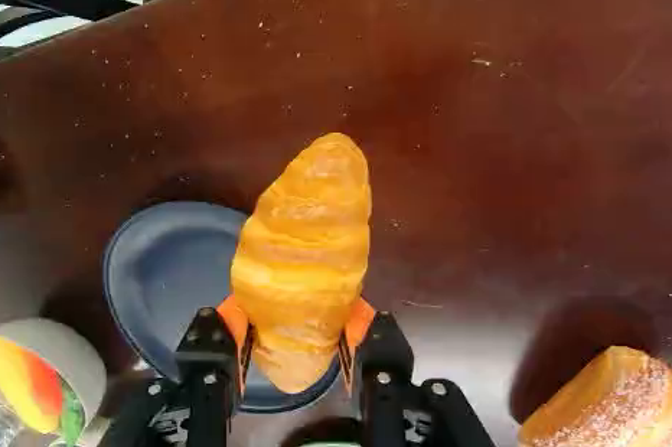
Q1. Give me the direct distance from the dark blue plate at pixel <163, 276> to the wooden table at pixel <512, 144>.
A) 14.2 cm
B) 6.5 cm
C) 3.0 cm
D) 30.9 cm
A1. D

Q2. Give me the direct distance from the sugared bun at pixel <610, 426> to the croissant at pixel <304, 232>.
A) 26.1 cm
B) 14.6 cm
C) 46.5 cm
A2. A

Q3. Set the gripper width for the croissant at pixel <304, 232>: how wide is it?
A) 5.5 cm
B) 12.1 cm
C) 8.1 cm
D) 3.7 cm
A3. A

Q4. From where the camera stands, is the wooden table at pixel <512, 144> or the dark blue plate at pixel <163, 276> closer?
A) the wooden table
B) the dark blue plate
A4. A

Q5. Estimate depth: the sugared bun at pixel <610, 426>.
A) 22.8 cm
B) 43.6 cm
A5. A

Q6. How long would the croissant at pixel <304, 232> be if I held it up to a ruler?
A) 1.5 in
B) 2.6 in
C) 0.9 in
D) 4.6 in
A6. D

